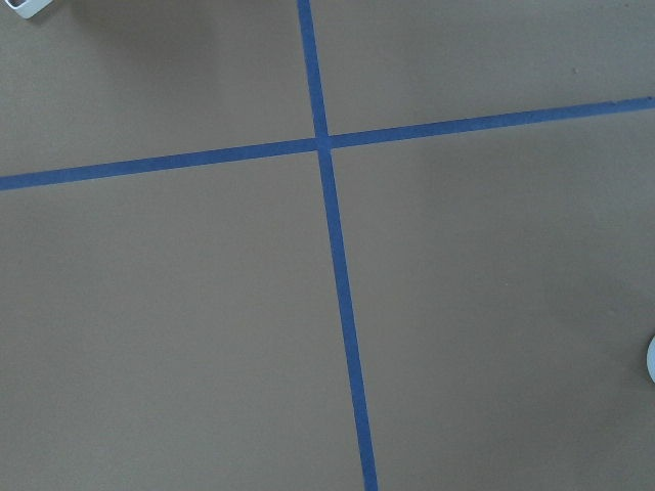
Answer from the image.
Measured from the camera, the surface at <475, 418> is 36.3 cm away.
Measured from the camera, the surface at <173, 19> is 35.6 cm away.
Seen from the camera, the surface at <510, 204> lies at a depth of 36.9 cm.
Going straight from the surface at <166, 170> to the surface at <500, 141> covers 25.6 cm.
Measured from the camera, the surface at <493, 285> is 36.6 cm away.
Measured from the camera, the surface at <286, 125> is 35.9 cm away.
